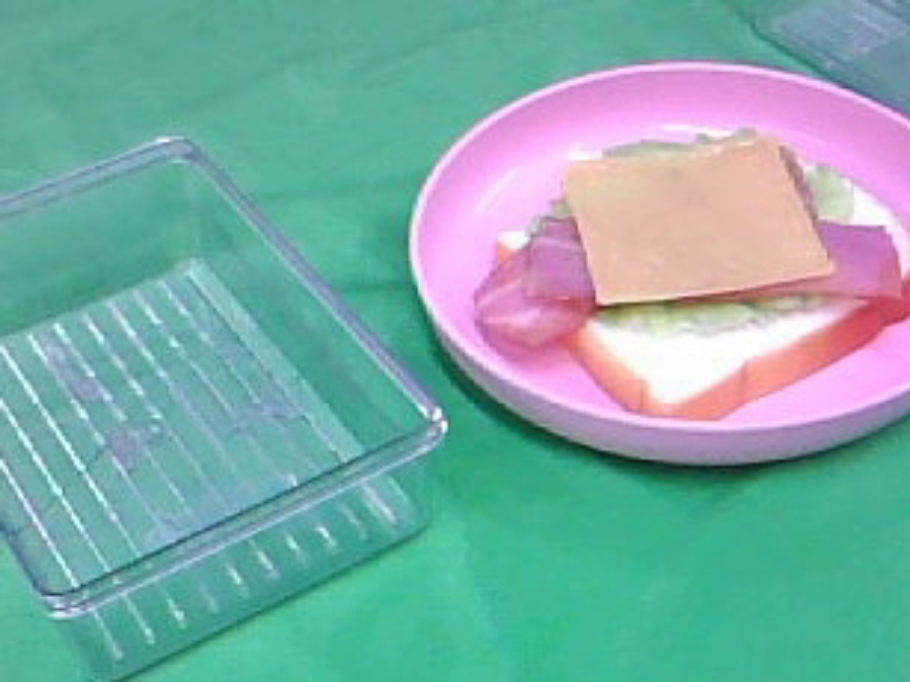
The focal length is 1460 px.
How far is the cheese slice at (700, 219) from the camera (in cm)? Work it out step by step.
Physical span ≈ 8.1 cm
Edges: (582, 237), (808, 204)
Span in the image = sqrt((808 - 582)^2 + (237 - 204)^2) = 228 px
Depth = focal length * physical span / span in the image = 1460 * 8.1 / 228 = 51.9 cm
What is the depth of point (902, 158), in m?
0.561
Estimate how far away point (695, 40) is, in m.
0.666
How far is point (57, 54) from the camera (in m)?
0.686
